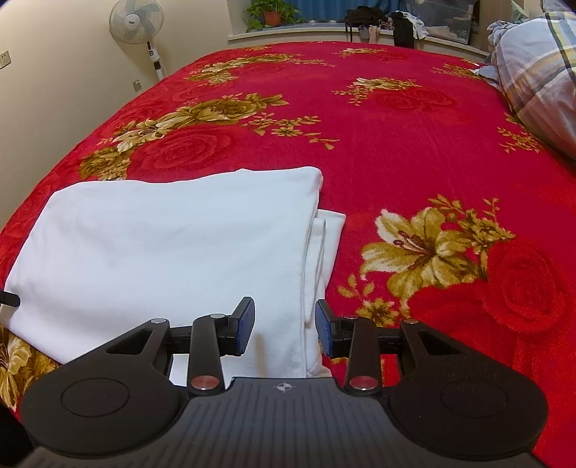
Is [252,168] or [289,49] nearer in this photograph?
[252,168]

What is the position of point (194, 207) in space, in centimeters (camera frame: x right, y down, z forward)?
(-9.9, -3.7, 28.4)

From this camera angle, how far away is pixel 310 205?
0.872 feet

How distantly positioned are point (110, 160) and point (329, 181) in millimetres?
482

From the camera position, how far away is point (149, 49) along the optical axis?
1461 millimetres

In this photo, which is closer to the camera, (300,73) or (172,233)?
(172,233)

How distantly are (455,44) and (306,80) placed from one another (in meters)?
1.625

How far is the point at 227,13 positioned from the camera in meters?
1.437

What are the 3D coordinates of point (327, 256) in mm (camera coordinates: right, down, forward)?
(40, 14, 252)

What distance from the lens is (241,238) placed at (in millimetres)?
249

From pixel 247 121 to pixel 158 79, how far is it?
1870 millimetres

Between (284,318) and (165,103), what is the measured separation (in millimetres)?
801

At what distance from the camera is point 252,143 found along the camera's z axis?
0.433 metres

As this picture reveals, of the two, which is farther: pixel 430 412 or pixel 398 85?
pixel 398 85

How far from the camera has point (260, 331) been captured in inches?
6.79

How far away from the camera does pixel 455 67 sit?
0.871 meters

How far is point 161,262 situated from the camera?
0.223m
